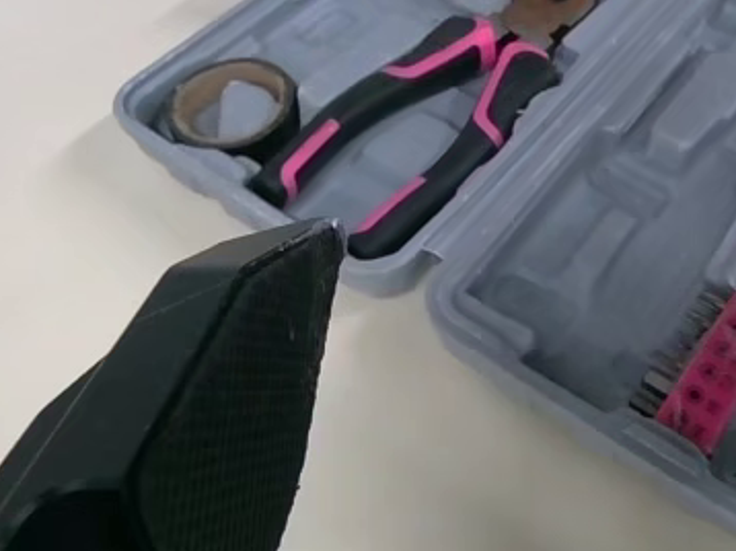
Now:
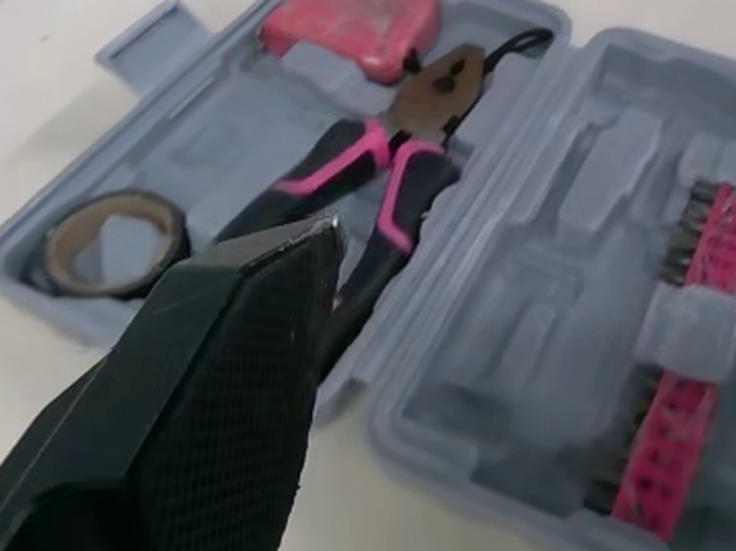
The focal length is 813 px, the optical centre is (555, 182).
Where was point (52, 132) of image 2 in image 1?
[194, 2]
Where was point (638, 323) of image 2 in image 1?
[716, 244]
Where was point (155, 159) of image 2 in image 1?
[278, 35]
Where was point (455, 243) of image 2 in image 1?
[544, 142]
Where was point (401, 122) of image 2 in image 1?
[512, 24]
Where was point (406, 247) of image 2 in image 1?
[496, 140]
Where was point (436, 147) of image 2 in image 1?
[542, 50]
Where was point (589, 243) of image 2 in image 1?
[679, 161]
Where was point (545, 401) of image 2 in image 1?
[609, 304]
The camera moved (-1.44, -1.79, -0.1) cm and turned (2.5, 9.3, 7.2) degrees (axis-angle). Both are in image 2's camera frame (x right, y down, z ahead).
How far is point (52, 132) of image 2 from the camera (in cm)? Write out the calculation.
In image 1: (194, 2)
Lens distortion: too large to triangulate
Depth ≈ 28.9 cm
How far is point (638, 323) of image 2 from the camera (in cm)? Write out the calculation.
In image 1: (716, 244)
Lens distortion: small
With the camera's turn undone = (716, 244) rotated by (-2.5, -9.3, -7.2) degrees = (591, 266)
Parallax in y = 266 - 323 = -57 px
Pixels from centre = 266 - 182 = 84 px
Depth = (focal length * move down - pixels from centre * move ahead) / parallax = (813 * (-1.79) - 84 * (-0.1)) / (-57) = (-1455.27 - (-8.4)) / (-57) = -1446.87 / (-57) = 25.4 cm
